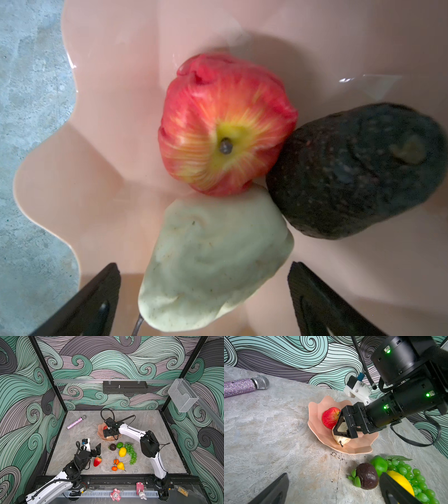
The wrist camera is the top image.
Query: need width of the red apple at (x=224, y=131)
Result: 59 mm.
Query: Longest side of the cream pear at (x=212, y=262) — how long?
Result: 78 mm.
